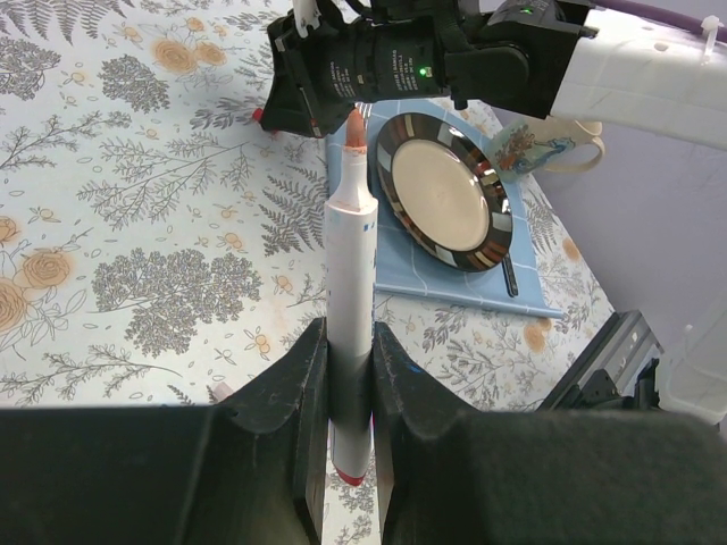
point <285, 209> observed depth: 0.44 m
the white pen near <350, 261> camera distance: 0.10 m
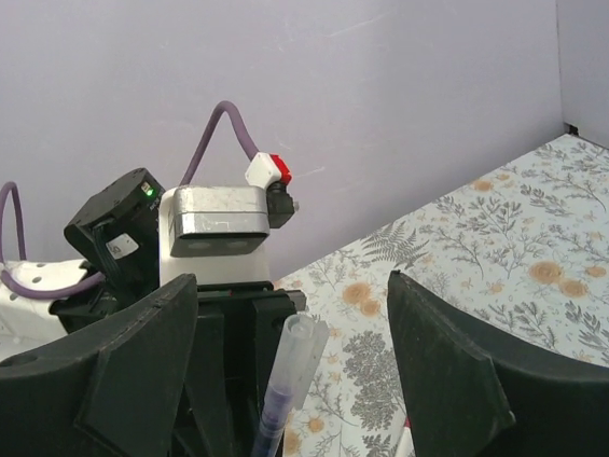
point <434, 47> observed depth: 0.67 m
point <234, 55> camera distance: 0.60 m
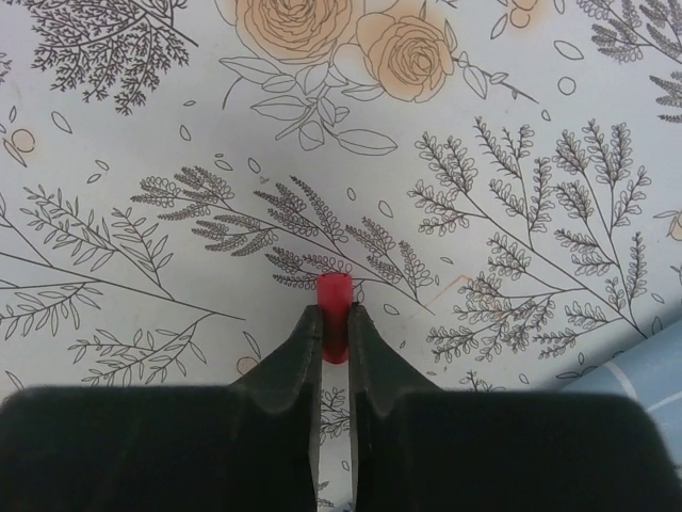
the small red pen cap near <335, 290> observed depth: 0.14 m
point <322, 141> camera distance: 0.14 m
